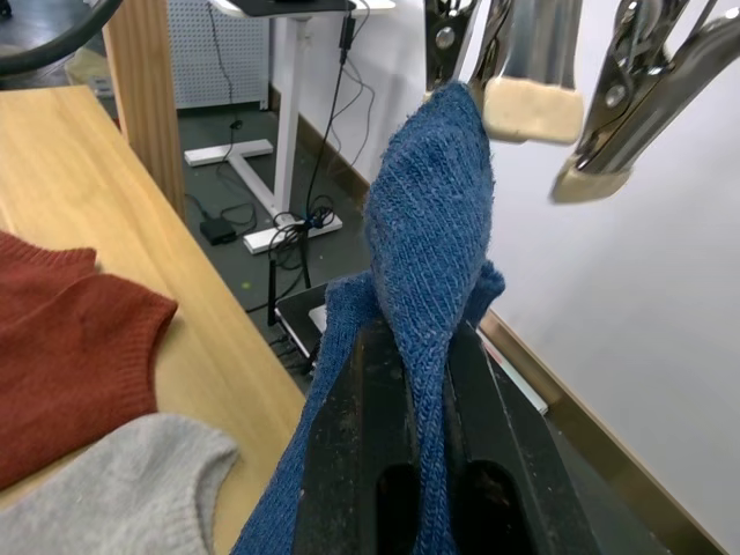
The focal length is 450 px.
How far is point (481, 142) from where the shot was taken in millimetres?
97

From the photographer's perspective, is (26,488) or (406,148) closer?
(406,148)

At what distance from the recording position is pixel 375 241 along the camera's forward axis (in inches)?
3.47

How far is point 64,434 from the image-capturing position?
0.212 metres

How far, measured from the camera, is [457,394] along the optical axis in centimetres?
6.7

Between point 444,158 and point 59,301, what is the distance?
26.0 cm

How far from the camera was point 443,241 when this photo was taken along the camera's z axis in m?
0.081

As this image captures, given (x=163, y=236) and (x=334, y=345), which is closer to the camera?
(x=334, y=345)

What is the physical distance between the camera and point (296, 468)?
0.096 meters

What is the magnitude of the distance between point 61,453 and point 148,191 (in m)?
0.219

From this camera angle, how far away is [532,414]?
0.066 m

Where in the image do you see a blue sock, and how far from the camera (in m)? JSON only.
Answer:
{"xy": [430, 230], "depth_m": 0.082}

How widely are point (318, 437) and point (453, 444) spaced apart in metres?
0.019

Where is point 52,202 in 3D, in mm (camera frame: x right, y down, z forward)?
(-240, -55, 333)

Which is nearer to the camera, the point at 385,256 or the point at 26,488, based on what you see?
the point at 385,256

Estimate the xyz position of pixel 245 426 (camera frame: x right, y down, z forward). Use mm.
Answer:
(-68, 81, 241)

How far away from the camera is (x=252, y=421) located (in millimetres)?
244

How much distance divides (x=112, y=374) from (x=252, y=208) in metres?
1.202

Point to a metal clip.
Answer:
[526,69]
